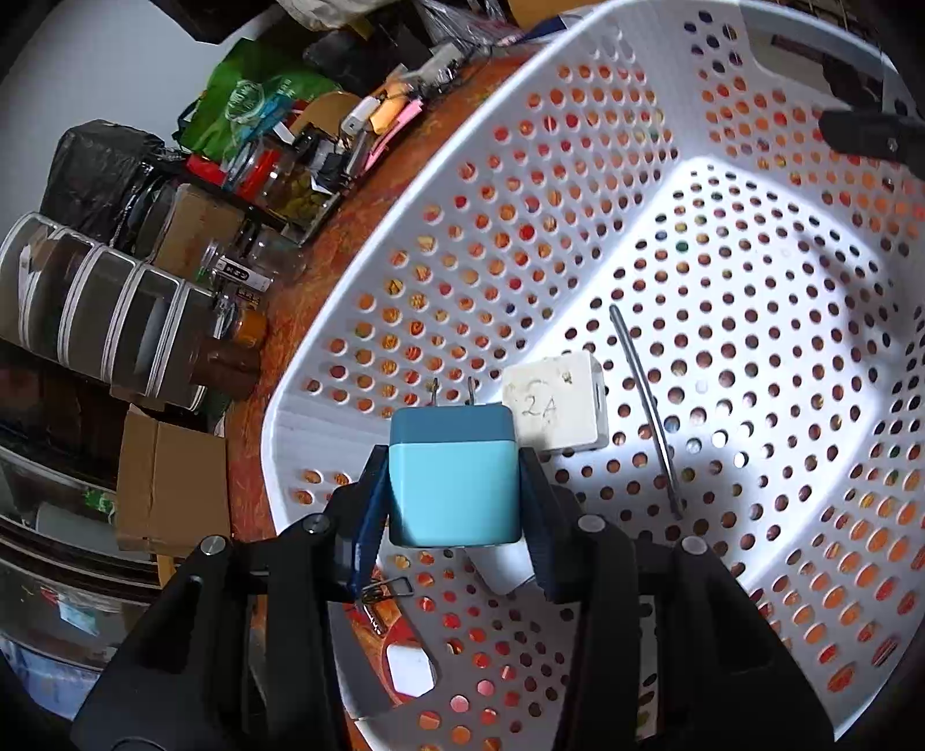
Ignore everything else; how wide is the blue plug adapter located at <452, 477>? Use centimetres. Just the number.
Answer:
4.0
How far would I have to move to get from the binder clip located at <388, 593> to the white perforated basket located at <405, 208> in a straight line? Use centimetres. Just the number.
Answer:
15.8
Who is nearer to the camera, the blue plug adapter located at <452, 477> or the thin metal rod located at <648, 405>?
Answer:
blue plug adapter
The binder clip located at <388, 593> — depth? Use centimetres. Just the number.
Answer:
12.3
